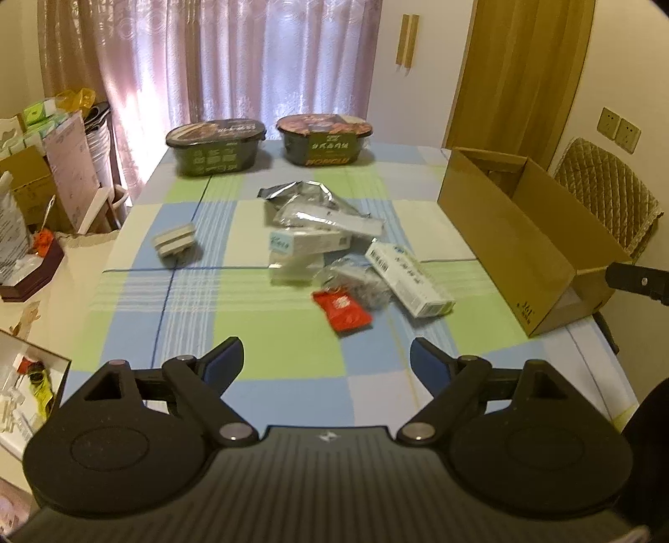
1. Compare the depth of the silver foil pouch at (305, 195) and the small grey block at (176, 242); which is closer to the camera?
the small grey block
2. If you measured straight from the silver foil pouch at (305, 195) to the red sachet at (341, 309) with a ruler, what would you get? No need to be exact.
190 millimetres
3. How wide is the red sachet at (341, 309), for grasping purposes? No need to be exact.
42 millimetres
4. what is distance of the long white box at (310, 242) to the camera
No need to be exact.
386 millimetres
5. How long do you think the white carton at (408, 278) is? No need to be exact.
134 millimetres
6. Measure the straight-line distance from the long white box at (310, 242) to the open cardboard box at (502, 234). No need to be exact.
283 millimetres
